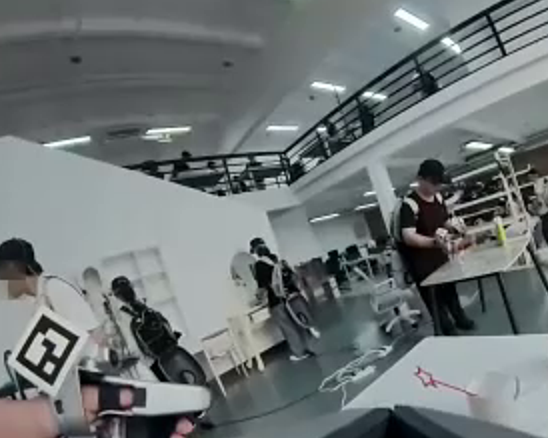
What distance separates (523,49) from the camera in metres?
2.605

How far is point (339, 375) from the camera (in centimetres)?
255.0

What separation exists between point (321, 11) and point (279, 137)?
4.363 metres

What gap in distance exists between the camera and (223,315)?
402.0cm

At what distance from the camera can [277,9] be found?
6031 mm

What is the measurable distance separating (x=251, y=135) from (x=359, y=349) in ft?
24.399

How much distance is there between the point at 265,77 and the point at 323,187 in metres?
3.473

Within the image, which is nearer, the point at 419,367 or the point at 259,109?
the point at 419,367

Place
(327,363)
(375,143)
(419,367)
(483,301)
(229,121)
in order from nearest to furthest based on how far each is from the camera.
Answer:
(419,367), (483,301), (327,363), (375,143), (229,121)

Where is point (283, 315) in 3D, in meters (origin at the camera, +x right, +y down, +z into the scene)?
(0.066, 1.113, 3.539)

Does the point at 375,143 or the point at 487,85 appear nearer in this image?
the point at 487,85

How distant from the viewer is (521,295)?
2380 millimetres

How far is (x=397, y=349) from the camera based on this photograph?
2519 mm

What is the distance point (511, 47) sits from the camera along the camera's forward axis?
2926 mm

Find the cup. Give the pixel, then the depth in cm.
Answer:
(497, 397), 34.6 cm

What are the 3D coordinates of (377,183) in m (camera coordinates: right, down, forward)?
(1.699, -0.650, 4.997)

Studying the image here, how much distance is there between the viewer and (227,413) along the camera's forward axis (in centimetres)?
274.4

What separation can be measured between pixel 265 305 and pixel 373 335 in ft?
4.681
